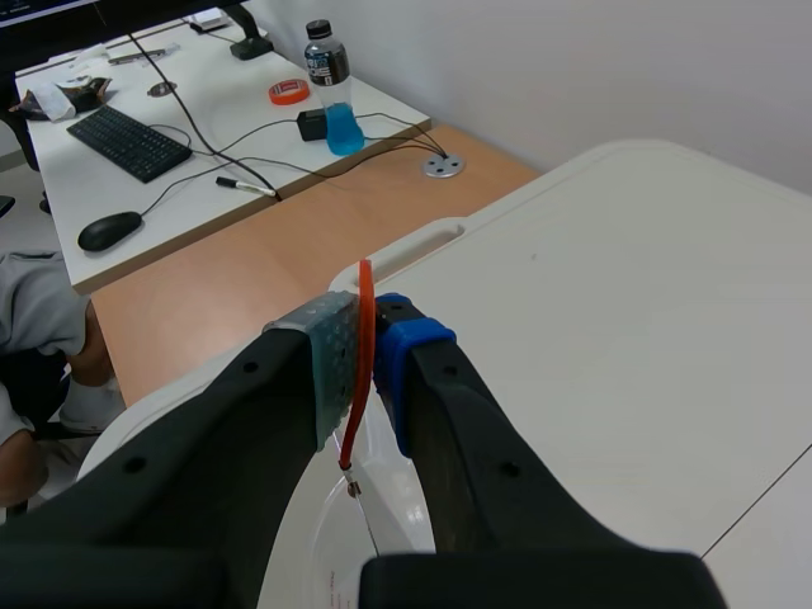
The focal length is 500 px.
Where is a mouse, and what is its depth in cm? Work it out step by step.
Location: (105, 229)
Edge pixels: (80, 246), (141, 215)
Span in the image = sqrt((141 - 80)^2 + (246 - 215)^2) = 68 px
Actual span: about 10.7 cm
Depth = focal length * actual span / span in the image = 500 * 10.7 / 68 = 78.7 cm
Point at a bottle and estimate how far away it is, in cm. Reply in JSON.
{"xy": [331, 90], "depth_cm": 85.6}
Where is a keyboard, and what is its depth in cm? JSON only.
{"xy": [131, 141], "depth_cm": 105.6}
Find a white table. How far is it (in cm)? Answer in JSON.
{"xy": [608, 292], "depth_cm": 34.8}
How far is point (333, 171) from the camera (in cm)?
91.3
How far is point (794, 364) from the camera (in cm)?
29.1
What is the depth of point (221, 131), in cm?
106.4
